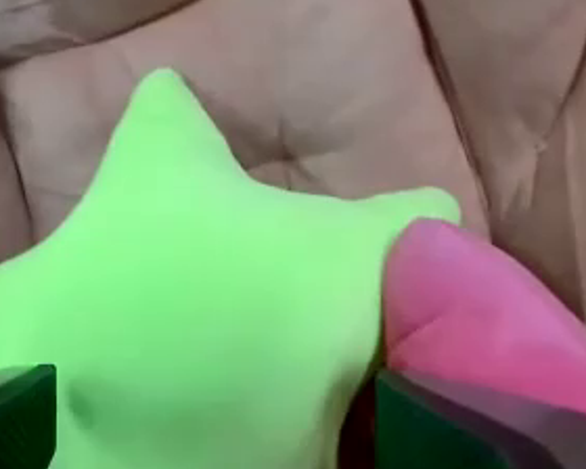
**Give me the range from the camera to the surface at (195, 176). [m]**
0.148

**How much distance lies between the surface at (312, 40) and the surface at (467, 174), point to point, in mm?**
128

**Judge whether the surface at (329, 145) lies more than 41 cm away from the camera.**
nope

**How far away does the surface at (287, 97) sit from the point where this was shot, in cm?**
20.4

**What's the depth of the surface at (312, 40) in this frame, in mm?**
186

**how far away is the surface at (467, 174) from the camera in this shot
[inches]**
7.7

